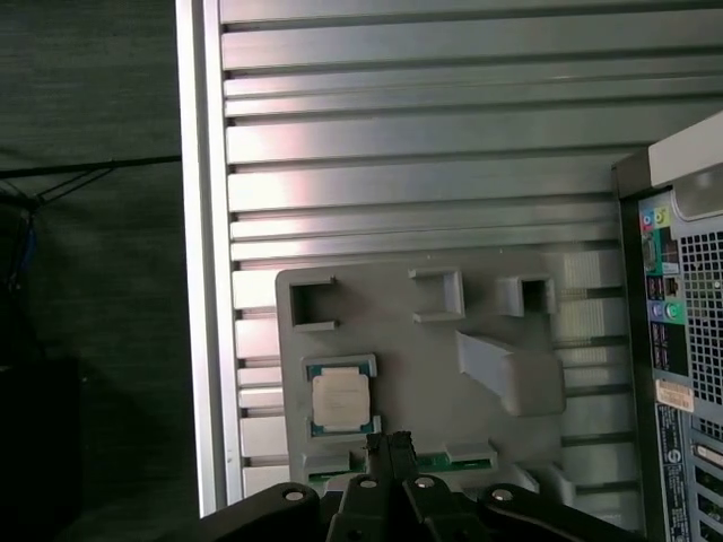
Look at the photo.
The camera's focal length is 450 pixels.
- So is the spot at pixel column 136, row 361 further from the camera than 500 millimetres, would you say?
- yes
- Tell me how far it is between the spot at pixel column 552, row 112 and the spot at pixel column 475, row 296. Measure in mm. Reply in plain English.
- The Euclidean distance from the spot at pixel column 552, row 112 to the spot at pixel column 475, row 296 measures 167 millimetres.
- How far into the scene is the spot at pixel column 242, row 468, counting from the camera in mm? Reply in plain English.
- Along the camera's viewing axis, the spot at pixel column 242, row 468 is 363 millimetres out.
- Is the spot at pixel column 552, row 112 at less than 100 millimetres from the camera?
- no
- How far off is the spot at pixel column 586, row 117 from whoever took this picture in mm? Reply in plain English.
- In this image, the depth of the spot at pixel column 586, row 117 is roughly 370 millimetres.
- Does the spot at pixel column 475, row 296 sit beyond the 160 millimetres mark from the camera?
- yes
